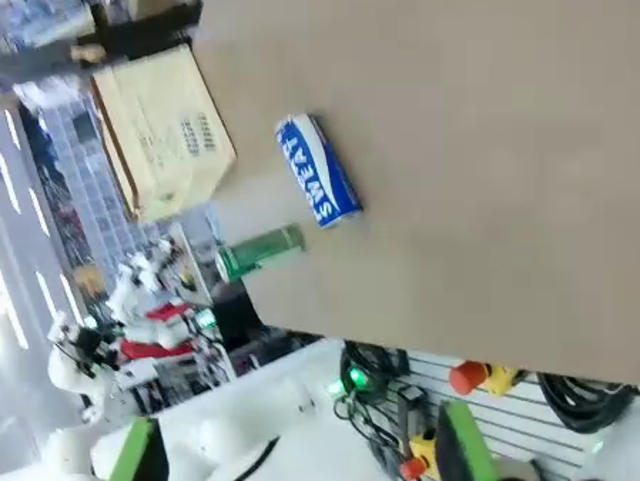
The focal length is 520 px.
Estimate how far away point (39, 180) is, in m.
4.753
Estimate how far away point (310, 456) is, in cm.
177.5
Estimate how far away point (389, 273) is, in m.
0.560
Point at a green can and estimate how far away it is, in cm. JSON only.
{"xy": [240, 259], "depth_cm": 72.6}
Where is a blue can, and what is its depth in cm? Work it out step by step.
Position in the image: (312, 160)
Endpoints: (290, 115), (342, 219)
Size in the image = sqrt((342 - 290)^2 + (219 - 115)^2) = 116 px
Physical size ≈ 12.9 cm
Depth = focal length * physical size / size in the image = 520 * 12.9 / 116 = 57.8 cm
